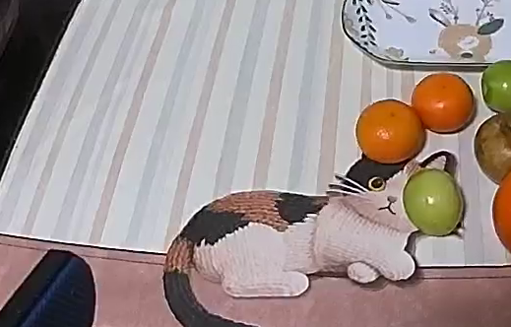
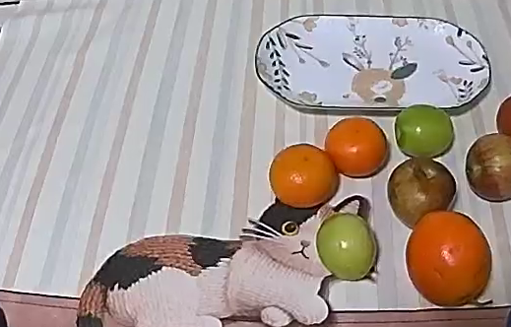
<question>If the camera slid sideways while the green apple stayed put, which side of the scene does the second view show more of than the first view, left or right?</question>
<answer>right</answer>
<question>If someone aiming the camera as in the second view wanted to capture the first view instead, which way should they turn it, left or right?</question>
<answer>left</answer>
